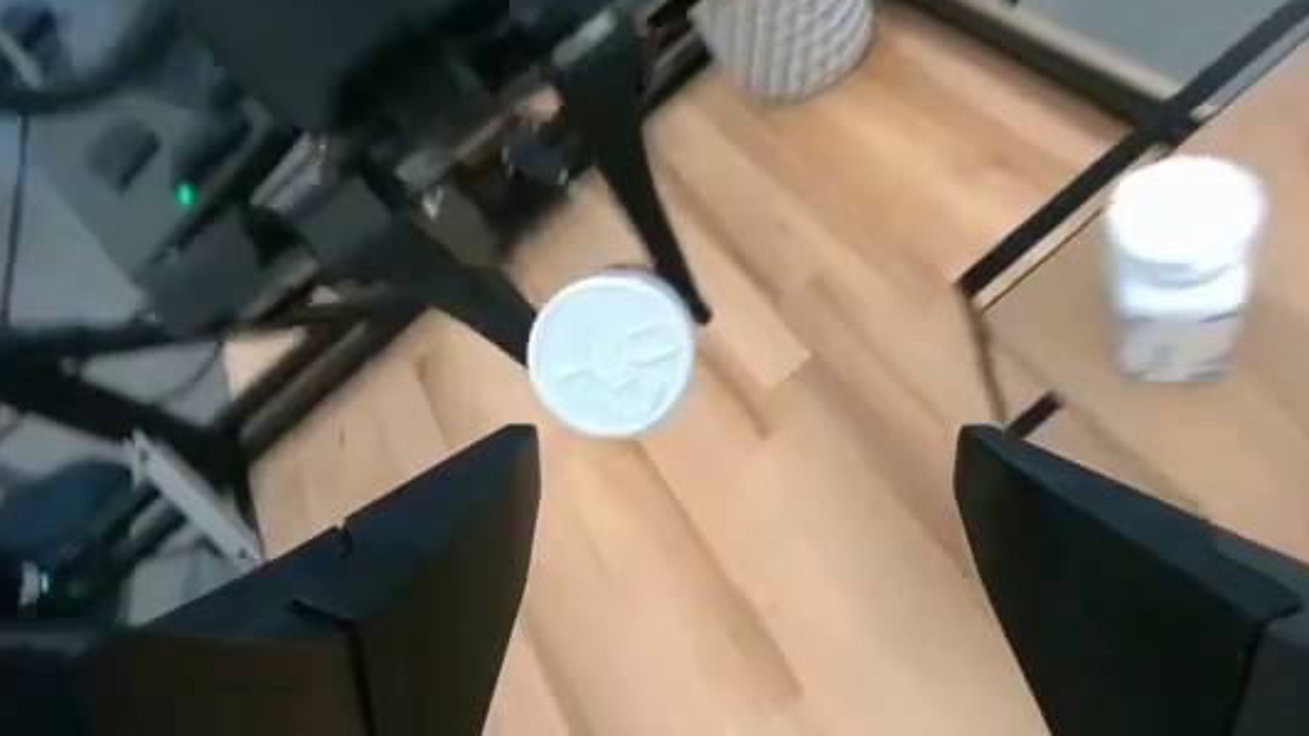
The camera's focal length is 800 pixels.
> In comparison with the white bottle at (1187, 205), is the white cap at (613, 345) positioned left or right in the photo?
left
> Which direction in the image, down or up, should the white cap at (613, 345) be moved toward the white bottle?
up
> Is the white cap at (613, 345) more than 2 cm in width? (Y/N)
Y
